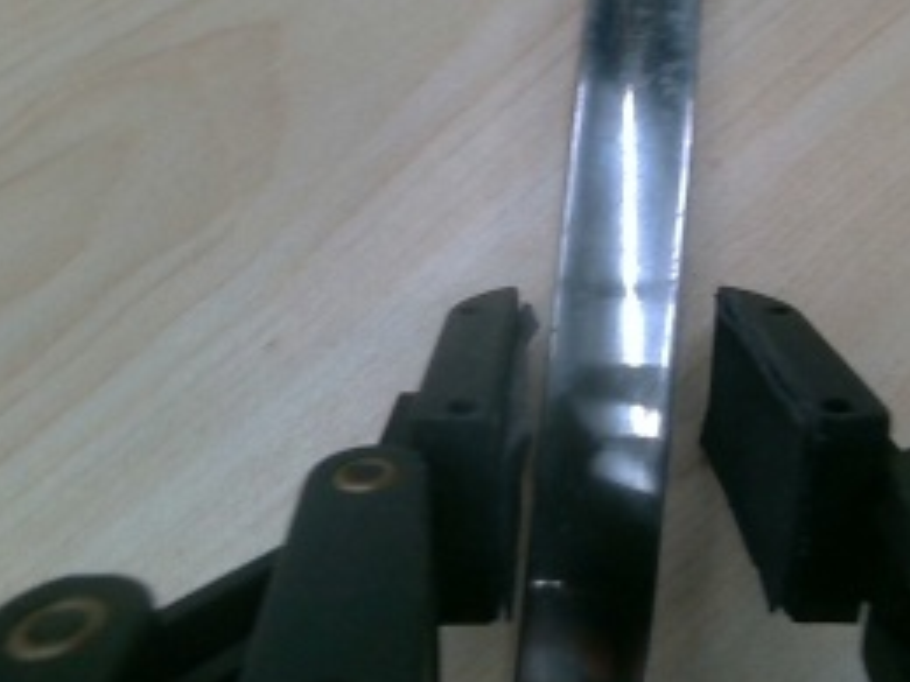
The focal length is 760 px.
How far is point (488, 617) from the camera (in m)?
0.078
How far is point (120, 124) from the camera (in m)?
0.120
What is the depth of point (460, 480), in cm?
7.4
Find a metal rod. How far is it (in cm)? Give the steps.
Location: (621, 215)
Endpoints: (558, 299), (676, 310)
Apparent span = sqrt((676 - 558)^2 + (310 - 299)^2) = 119 px
True span ≈ 1.4 cm
Depth = focal length * true span / apparent span = 760 * 1.4 / 119 = 8.9 cm
